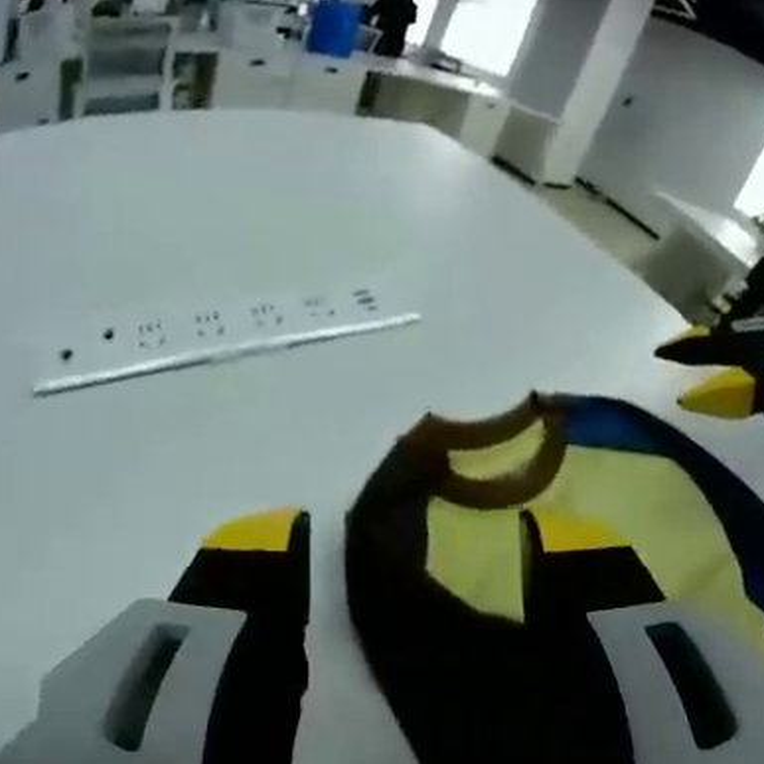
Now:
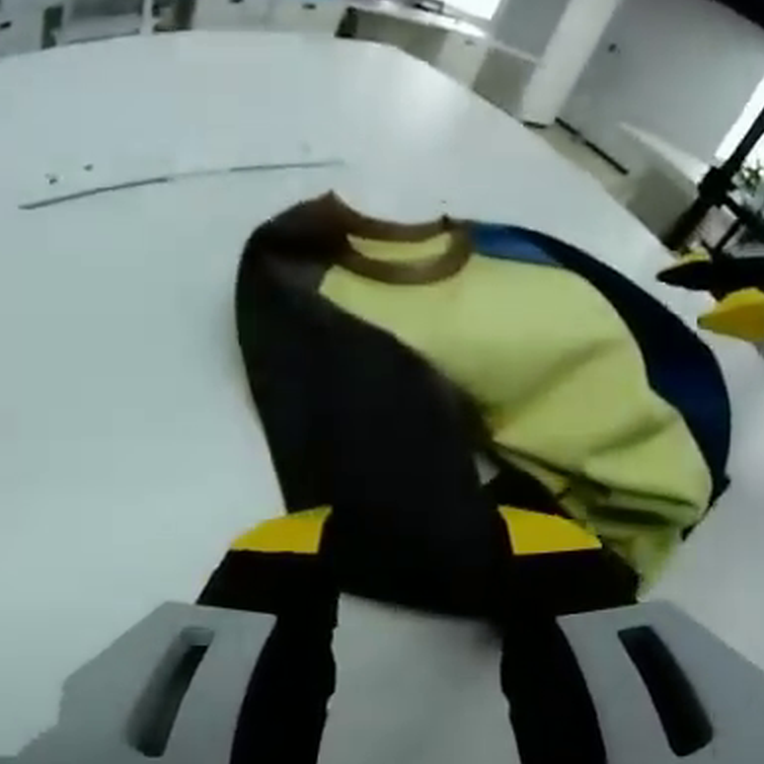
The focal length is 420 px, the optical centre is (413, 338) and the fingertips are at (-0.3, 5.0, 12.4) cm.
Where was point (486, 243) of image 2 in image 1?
[579, 428]
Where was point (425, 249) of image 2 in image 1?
[522, 449]
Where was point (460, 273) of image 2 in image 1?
[559, 474]
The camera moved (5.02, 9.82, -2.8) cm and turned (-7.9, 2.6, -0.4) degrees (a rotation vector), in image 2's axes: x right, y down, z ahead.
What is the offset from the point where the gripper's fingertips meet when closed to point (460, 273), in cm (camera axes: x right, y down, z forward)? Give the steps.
Same point in image 1: (559, 474)
Lens distortion: too large to triangulate
Estimated depth ≈ 27.6 cm
Right of the camera = (x − centre x) × depth ÷ focal length = (460 − 413) × 27.6 ÷ 420 = 3.1 cm
Down from the camera = (y − centre y) × depth ÷ focal length = (273 − 338) × 27.6 ÷ 420 = -4.3 cm
From the fingertips = (right, down, depth) − fingertips = (3.1, -4.3, 27.6) − (-0.3, 5.0, 12.4) = (3.4, -9.3, 15.2) cm
Between the fingers? no
